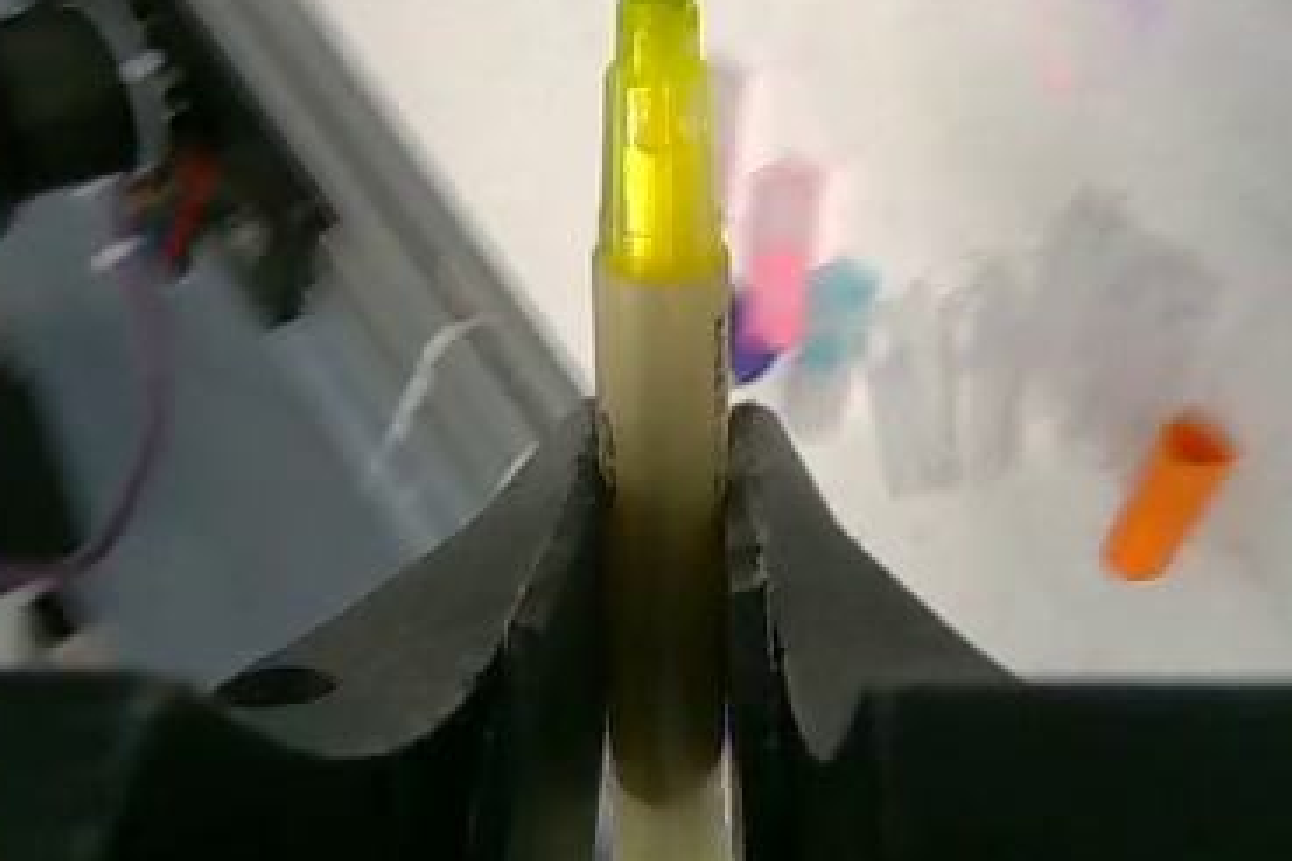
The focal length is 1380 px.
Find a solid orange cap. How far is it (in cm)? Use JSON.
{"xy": [1192, 456], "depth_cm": 23.6}
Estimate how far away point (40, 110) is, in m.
0.444
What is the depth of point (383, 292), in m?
0.439
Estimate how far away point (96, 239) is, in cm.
60.3
